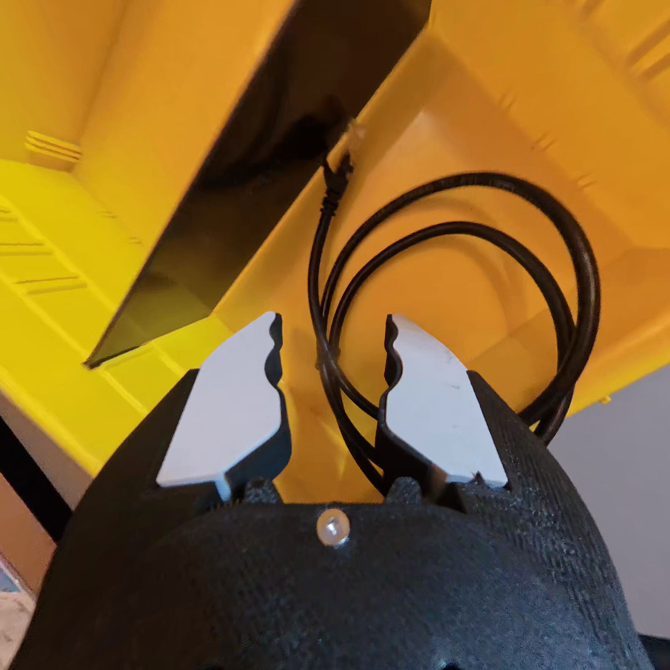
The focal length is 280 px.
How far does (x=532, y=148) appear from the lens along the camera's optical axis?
123mm

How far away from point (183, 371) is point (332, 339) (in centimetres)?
8.1

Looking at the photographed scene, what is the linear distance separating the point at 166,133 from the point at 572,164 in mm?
205

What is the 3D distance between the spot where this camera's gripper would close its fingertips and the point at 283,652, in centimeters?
11.9

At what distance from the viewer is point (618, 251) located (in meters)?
0.12

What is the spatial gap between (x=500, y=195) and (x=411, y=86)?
0.210 feet

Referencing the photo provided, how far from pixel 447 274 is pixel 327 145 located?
86 mm

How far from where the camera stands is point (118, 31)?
0.15m

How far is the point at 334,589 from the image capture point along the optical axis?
1.69 inches

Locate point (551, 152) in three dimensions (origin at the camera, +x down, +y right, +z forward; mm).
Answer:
(-78, 93, 120)

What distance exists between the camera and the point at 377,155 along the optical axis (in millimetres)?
139

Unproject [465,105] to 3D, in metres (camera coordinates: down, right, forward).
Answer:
(-0.102, 0.058, 0.125)

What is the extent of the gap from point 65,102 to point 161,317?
0.14m

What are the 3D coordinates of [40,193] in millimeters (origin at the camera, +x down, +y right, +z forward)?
(-80, -166, 159)

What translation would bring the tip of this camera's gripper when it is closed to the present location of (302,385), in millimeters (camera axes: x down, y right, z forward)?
(43, -22, 44)

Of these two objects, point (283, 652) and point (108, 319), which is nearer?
point (283, 652)

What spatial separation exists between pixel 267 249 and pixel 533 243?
0.14m

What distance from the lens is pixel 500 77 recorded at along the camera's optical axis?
11.1cm

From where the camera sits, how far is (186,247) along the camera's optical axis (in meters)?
0.11

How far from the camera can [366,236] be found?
152mm

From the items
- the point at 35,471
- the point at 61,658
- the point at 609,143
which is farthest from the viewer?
the point at 35,471

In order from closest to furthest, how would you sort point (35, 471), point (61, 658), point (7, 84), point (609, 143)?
point (61, 658) < point (609, 143) < point (7, 84) < point (35, 471)

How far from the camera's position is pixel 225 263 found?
145 millimetres

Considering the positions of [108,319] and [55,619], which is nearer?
[55,619]

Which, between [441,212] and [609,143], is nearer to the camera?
[609,143]

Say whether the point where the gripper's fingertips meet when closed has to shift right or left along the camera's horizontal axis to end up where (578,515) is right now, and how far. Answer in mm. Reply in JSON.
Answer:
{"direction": "right", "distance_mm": 48}

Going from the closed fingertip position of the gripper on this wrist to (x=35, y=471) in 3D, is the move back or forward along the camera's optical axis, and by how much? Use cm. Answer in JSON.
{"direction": "forward", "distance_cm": 16.4}
